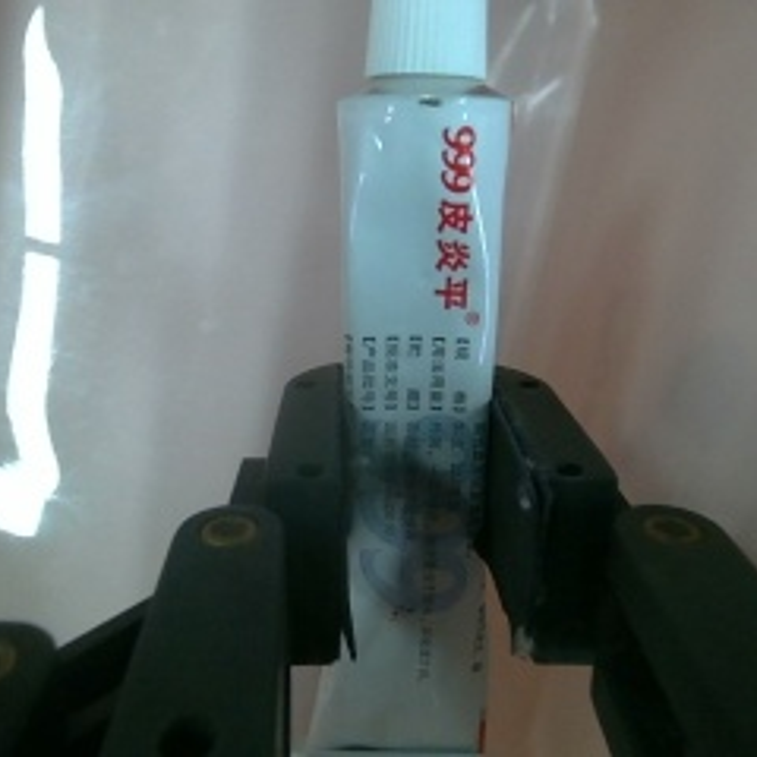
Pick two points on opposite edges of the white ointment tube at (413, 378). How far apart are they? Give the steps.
True span ≈ 2.0 cm
Opposite edges: (345, 375), (493, 382)
Span in pixels = √((493 - 345)² + (382 - 375)²) = 148 px
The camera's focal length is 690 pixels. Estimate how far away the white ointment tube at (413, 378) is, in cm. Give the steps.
Distance = focal length · true span / span in pixels = 690 · 2.0 / 148 = 9.3 cm
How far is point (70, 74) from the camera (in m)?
0.139
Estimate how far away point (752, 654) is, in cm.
5.5
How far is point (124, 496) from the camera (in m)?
0.154
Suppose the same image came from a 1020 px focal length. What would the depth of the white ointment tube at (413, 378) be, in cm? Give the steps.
Distance = focal length · true span / span in pixels = 1020 · 2.0 / 148 = 13.8 cm
